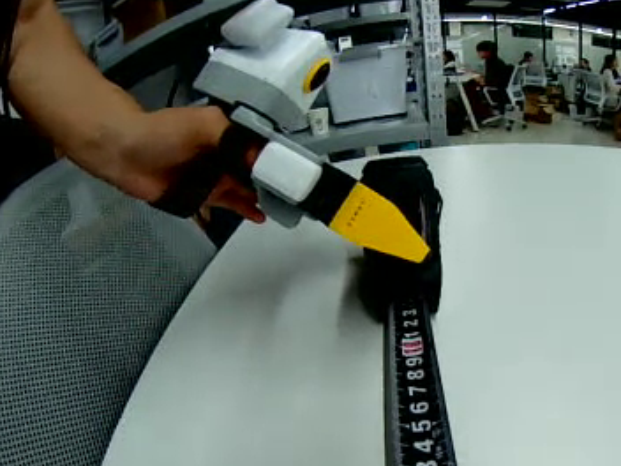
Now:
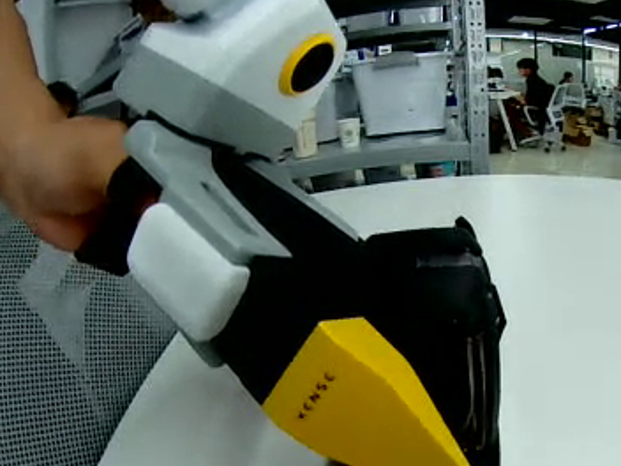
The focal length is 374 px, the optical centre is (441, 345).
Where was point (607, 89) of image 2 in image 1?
[568, 67]
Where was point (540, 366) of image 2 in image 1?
[474, 254]
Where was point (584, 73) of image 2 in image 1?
[545, 52]
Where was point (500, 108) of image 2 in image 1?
[460, 91]
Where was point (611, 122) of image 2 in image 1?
[571, 99]
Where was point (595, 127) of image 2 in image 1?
[556, 105]
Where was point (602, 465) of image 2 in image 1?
[514, 298]
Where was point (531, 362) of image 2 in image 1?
[468, 252]
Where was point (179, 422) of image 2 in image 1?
[221, 314]
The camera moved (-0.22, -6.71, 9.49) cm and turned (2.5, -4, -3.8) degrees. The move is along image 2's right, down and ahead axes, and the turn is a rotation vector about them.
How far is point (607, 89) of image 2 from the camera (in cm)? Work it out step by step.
Match in image 1: (568, 67)
Lens distortion: too large to triangulate
Depth ≈ 431.2 cm
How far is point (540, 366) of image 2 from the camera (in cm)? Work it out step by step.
Match in image 1: (474, 254)
Lens distortion: small
With the camera's turn undone = (474, 254) rotated by (-2.5, 4, 3.8) degrees = (506, 274)
Parallax in y = 274 − 366 = -92 px
Pixels from centre = 274 − 345 = -71 px
Depth = (focal length × move down − pixels from centre × move ahead) ÷ parallax = (374 × (-6.71) − (-71) × 9.49) ÷ (-92) = (-2509.54 − (-673.79)) ÷ (-92) = -1835.75 ÷ (-92) = 20.0 cm
